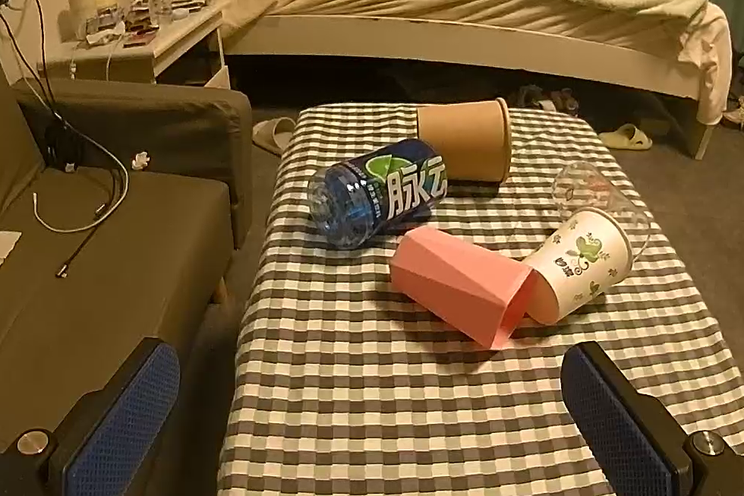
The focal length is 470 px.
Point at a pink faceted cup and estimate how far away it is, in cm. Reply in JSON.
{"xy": [458, 283], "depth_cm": 30.3}
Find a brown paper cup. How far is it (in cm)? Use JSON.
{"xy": [465, 139], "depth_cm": 42.9}
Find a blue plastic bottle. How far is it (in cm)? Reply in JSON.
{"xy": [378, 192], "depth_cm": 37.0}
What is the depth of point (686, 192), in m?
1.345
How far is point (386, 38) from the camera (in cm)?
140.2
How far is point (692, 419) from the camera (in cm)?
25.7
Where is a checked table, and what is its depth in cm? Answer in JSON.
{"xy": [461, 450], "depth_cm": 25.9}
